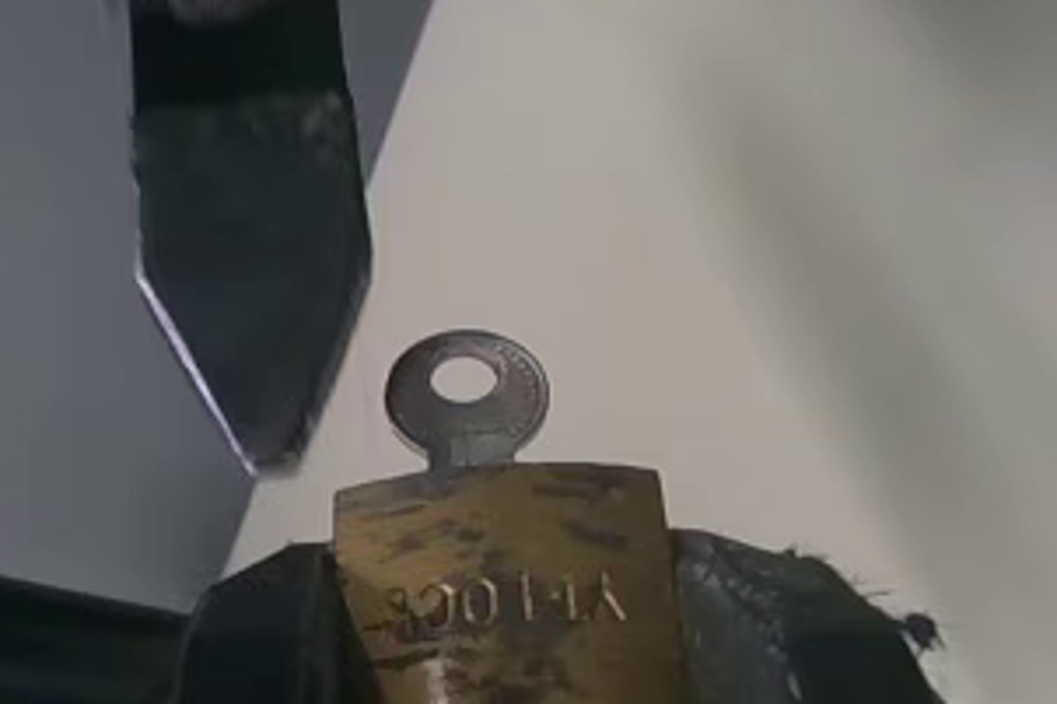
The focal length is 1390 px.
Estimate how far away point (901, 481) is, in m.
0.237
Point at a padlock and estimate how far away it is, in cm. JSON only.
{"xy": [505, 656], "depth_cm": 8.8}
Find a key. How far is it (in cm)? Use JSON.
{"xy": [470, 401], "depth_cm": 11.3}
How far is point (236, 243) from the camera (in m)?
0.142
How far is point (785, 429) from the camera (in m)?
0.276
